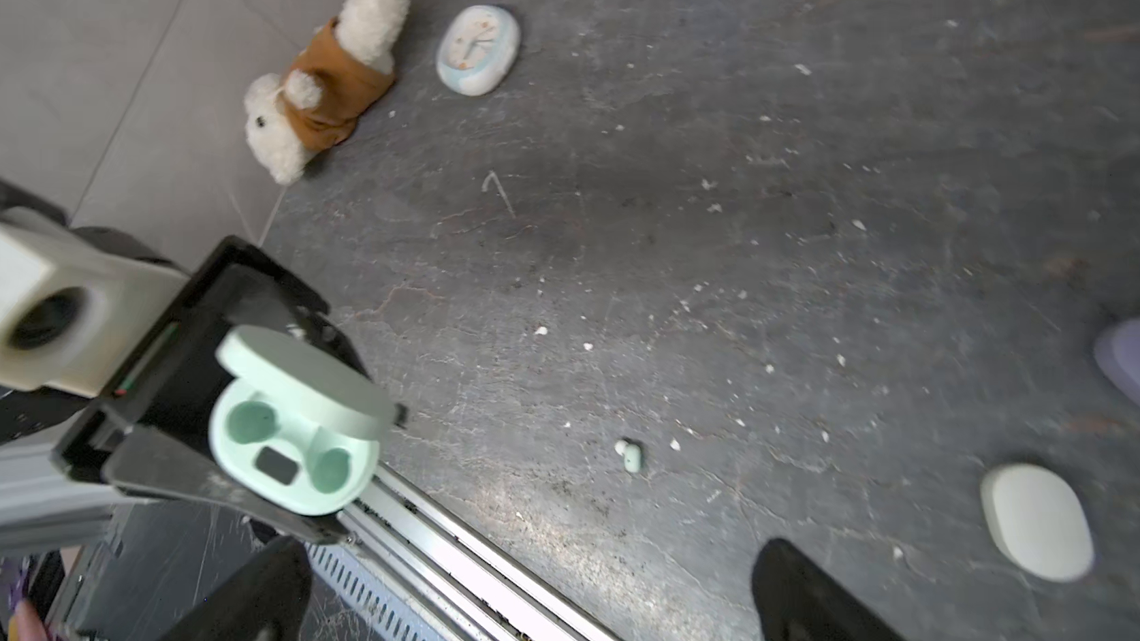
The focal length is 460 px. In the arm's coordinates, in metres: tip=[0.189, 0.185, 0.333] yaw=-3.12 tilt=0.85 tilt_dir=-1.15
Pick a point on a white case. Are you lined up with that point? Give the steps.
White case: pixel (1038, 520)
Spot straight below the gripper: (688, 473)
Gap right in the image ≈ 0.204 m
Gap up in the image ≈ -0.021 m
Image right, in the arm's axes = (cos(yaw), sin(yaw)) = (cos(-3.12), sin(-3.12)) = (-1.000, -0.022)
Image up, in the arm's axes = (-sin(yaw), cos(yaw)) = (0.022, -1.000)
Move = gap right × image right + gap up × image up = 0.204 × (-1.000, -0.022) + (-0.021) × (0.022, -1.000) = (-0.204, 0.017) m
Goal = tip + move = (0.189, 0.185) + (-0.204, 0.017) = (-0.015, 0.202) m
Length of the move = √((-0.204)² + 0.017²) = 0.205 m
Lined up (within 0.02 m)? 0.205 ≥ 0.02, so no
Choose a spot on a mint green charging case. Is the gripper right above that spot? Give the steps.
Mint green charging case: pixel (294, 432)
Spot straight below the gripper: (688, 473)
Gap right in the image ≈ -0.106 m
Gap up in the image ≈ 0.026 m
Image right, in the arm's axes = (cos(yaw), sin(yaw)) = (cos(-3.12), sin(-3.12)) = (-1.000, -0.022)
Image up, in the arm's axes = (-sin(yaw), cos(yaw)) = (0.022, -1.000)
Move = gap right × image right + gap up × image up = -0.106 × (-1.000, -0.022) + 0.026 × (0.022, -1.000) = (0.107, -0.024) m
Goal = tip + move = (0.189, 0.185) + (0.107, -0.024) = (0.296, 0.161) m
Length of the move = √(0.107² + (-0.024)²) = 0.110 m
Lined up (within 0.02 m)? 0.110 ≥ 0.02, so no
